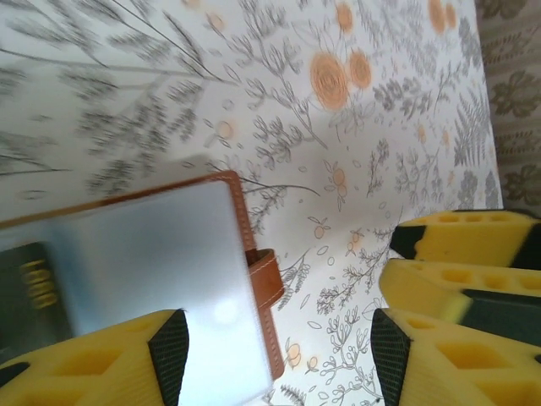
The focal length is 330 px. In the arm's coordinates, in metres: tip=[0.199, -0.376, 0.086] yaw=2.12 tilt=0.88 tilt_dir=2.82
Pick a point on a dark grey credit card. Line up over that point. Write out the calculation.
Dark grey credit card: at (35, 321)
Where the gripper would land: (200, 300)
Offset right in the picture ≈ -0.051 m
Offset up in the picture ≈ -0.001 m
Picture right, in the arm's axes = (cos(yaw), sin(yaw)) = (cos(2.12), sin(2.12)) = (-0.522, 0.853)
Picture up, in the arm's axes = (-sin(yaw), cos(yaw)) = (-0.853, -0.522)
Move = offset right * picture right + offset up * picture up = -0.051 * (-0.522, 0.853) + (-0.001) * (-0.853, -0.522) = (0.027, -0.043) m
Target = tip + move = (0.199, -0.376) + (0.027, -0.043) = (0.226, -0.419) m
Distance to move = sqrt(0.027^2 + (-0.043)^2) = 0.051 m
Lined up already (within 0.02 m)? 0.051 >= 0.02, so no
